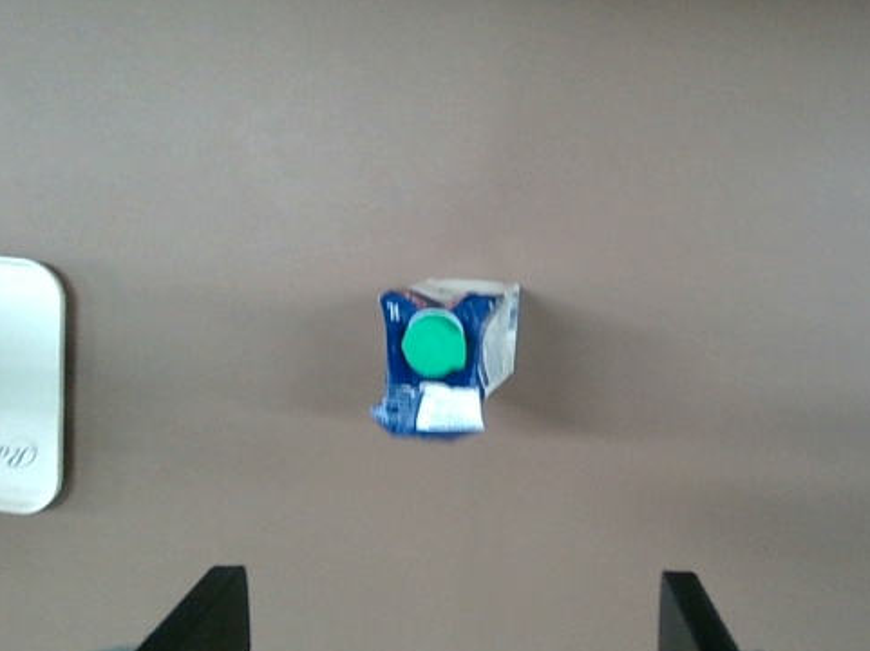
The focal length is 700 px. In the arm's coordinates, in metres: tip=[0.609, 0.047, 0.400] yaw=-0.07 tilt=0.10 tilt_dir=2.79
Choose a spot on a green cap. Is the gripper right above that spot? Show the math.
Green cap: pixel (433, 340)
Going straight down, the gripper lands at: (535, 362)
Error right in the picture ≈ -0.044 m
Error up in the picture ≈ 0.038 m
Picture right, in the arm's axes = (cos(yaw), sin(yaw)) = (cos(-0.07), sin(-0.07)) = (0.998, -0.070)
Picture up, in the arm's axes = (-sin(yaw), cos(yaw)) = (0.070, 0.998)
Move = error right * picture right + error up * picture up = -0.044 * (0.998, -0.070) + 0.038 * (0.070, 0.998) = (-0.041, 0.041) m
Goal = tip + move = (0.609, 0.047) + (-0.041, 0.041) = (0.568, 0.088) m
Length of the move = sqrt((-0.041)^2 + 0.041^2) = 0.058 m
Lined up (within 0.02 m)? 0.058 >= 0.02, so no
